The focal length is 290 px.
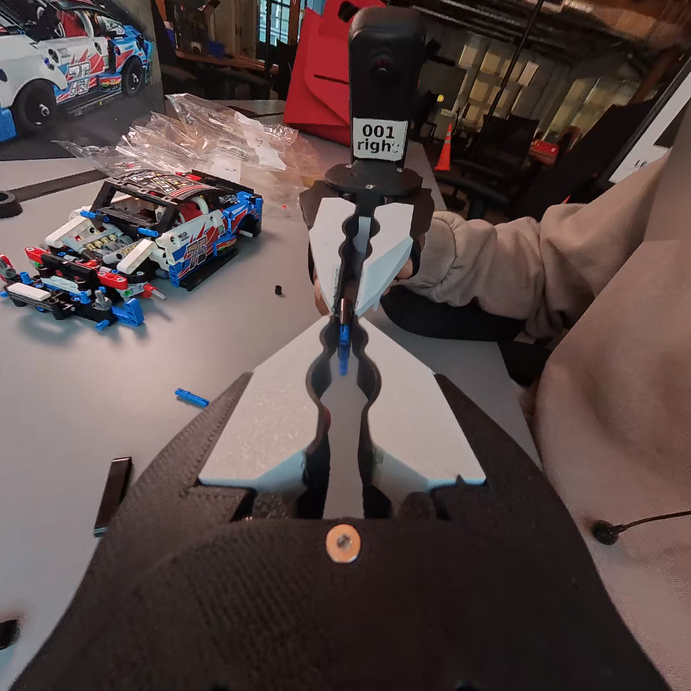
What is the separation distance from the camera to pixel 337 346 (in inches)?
5.47

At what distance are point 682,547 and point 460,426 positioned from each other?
0.177 metres

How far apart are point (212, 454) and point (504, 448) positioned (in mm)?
71

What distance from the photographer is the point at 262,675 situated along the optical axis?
3.7 cm

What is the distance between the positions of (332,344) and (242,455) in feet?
0.211

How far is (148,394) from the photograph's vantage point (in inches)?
7.96

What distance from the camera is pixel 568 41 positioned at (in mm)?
4252

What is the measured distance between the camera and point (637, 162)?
554mm

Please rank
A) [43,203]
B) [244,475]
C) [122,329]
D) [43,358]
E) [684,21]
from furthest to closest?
[684,21]
[43,203]
[122,329]
[43,358]
[244,475]

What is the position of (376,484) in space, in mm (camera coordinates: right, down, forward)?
(8, 36, 75)

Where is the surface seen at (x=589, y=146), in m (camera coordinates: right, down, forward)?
(0.840, -0.685, 0.997)

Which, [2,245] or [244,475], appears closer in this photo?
[244,475]

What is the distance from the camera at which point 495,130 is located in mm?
3633

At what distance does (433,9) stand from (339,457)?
708.7cm

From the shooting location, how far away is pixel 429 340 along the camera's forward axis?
32.2 centimetres

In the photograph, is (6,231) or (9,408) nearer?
(9,408)

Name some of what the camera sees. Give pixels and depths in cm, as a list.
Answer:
- loose blue pin (190, 397): 20.2 cm
- small black bush (278, 290): 31.7 cm
- half-built lego car (149, 239): 26.9 cm

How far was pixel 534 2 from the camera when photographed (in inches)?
156.80
